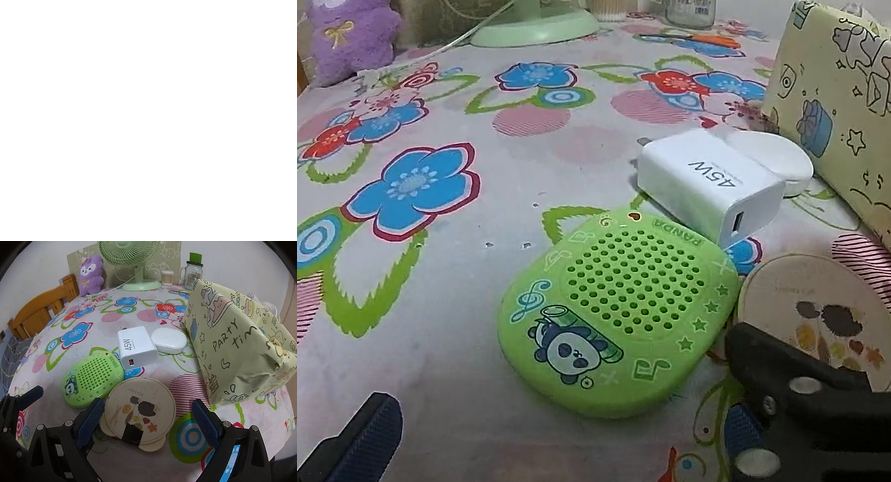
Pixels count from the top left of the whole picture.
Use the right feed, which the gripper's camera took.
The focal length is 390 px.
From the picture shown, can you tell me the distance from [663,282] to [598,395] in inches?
1.96

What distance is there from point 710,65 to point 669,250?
0.953ft

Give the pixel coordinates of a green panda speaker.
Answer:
[614,319]

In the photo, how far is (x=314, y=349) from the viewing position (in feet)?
0.412

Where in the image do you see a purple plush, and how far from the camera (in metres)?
(354,9), 0.362 metres

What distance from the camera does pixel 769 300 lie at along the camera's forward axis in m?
0.132

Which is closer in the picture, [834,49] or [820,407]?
[820,407]

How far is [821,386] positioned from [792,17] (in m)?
0.215

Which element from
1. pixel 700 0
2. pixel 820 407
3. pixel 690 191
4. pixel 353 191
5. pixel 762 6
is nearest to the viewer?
pixel 820 407

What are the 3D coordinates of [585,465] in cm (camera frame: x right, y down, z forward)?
(-0.2, 6.5, 10.0)

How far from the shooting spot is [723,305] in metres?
0.133

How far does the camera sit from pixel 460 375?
0.122 meters

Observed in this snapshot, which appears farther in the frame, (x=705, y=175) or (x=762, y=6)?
(x=762, y=6)

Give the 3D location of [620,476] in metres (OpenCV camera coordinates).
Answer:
(0.009, 0.067, 0.098)

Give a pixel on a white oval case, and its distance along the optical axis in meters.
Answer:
(778, 164), 0.187 meters

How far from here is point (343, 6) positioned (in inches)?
13.93

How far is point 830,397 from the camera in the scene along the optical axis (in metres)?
0.064

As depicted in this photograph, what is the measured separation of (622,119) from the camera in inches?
10.04

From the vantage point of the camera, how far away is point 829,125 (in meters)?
0.185

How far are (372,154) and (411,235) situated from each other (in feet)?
0.368
